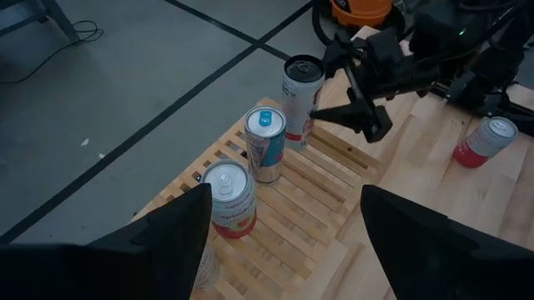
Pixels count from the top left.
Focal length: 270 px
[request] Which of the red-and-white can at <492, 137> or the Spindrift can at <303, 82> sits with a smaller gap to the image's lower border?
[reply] the red-and-white can
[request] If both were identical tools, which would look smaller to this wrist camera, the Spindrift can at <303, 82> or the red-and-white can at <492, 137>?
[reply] the red-and-white can
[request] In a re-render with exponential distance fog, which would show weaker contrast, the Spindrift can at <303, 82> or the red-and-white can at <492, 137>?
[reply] the red-and-white can
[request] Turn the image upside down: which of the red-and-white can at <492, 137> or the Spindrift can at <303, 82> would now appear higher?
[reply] the red-and-white can
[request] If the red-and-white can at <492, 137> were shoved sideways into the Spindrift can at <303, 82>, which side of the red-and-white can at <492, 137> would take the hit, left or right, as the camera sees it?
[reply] left
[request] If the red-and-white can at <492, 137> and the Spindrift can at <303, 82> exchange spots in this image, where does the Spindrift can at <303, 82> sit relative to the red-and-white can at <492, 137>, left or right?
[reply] right
